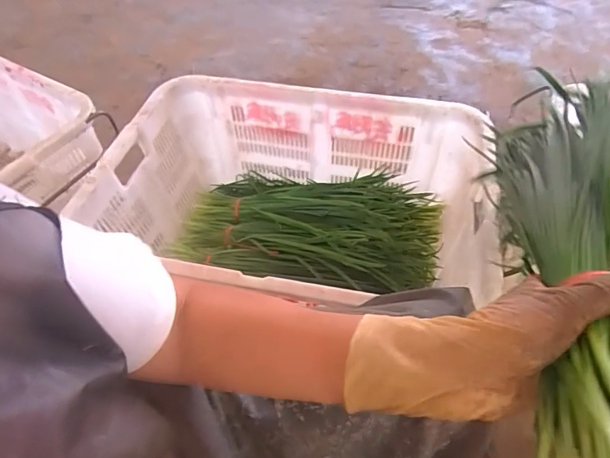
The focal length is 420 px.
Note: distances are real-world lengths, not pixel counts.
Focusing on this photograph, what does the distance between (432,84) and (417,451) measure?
143.7 centimetres

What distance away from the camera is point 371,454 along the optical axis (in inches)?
15.24

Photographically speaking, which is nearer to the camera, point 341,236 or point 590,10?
point 341,236

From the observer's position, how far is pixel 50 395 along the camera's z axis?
8.30 inches

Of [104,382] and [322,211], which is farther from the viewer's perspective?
[322,211]

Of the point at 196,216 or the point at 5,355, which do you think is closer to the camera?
the point at 5,355

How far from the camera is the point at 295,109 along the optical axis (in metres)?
0.90

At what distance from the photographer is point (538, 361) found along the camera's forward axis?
0.23 meters

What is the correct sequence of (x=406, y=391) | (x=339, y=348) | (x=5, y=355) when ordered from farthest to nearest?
(x=339, y=348)
(x=406, y=391)
(x=5, y=355)

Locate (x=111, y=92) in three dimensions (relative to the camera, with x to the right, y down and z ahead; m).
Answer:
(-0.697, -0.494, 1.536)

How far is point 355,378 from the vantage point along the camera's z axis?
0.25 meters

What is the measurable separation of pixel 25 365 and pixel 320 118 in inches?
30.59

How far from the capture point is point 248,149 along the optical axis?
40.57 inches

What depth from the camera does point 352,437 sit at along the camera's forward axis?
0.39 metres

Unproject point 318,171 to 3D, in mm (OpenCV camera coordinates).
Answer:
(34, -140, 1025)

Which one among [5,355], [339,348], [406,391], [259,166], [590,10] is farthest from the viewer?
[590,10]

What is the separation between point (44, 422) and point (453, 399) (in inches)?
8.24

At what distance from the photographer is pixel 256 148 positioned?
1021 millimetres

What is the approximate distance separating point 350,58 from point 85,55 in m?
1.05

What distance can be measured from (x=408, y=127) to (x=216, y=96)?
418 millimetres

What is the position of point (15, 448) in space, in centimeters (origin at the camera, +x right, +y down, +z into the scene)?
(-12.4, 9.4, 18.3)

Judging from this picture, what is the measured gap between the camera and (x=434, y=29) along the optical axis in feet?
5.97

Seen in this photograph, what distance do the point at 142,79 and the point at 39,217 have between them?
153.5 cm
